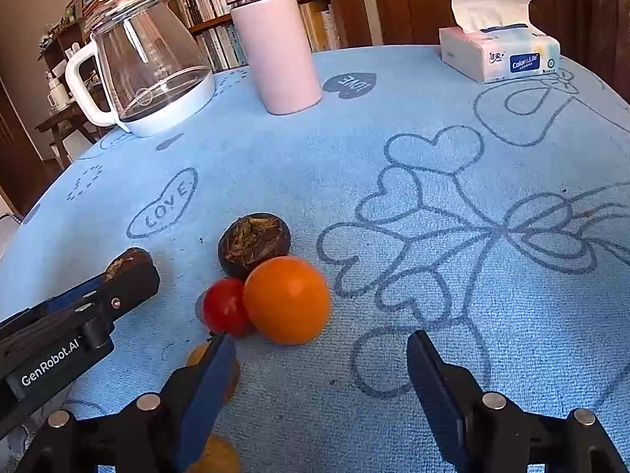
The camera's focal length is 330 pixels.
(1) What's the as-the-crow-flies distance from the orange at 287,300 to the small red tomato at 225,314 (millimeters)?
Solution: ~37 millimeters
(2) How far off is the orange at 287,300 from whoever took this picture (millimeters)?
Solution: ~128 millimeters
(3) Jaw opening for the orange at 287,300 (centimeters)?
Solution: ~3.5 centimeters
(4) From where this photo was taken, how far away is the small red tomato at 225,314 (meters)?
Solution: ~0.146 meters
